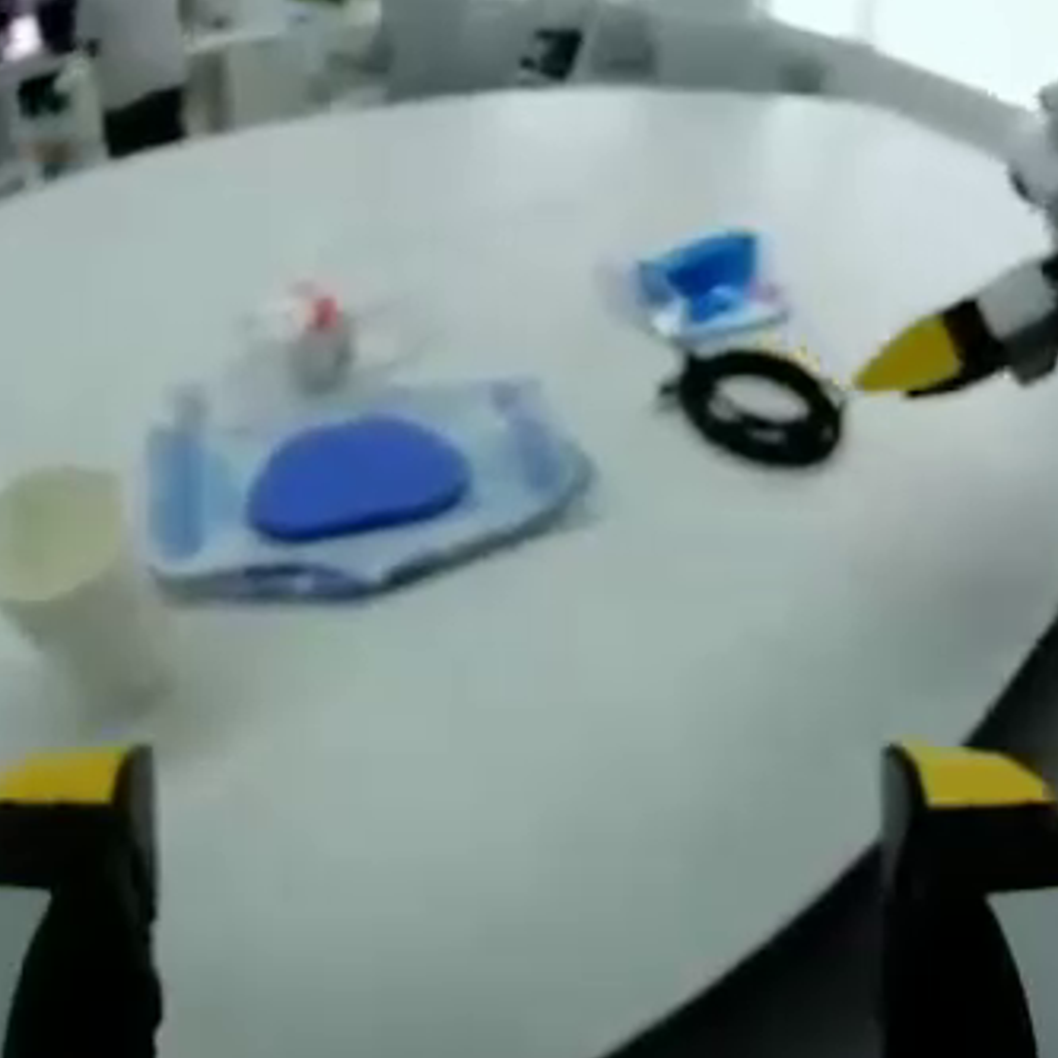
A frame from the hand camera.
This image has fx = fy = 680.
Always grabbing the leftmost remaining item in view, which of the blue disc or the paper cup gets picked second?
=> the blue disc
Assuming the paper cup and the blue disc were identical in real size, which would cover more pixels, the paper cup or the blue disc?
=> the paper cup
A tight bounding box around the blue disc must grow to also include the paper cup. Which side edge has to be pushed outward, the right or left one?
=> left
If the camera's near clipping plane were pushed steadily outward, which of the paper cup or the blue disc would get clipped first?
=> the paper cup
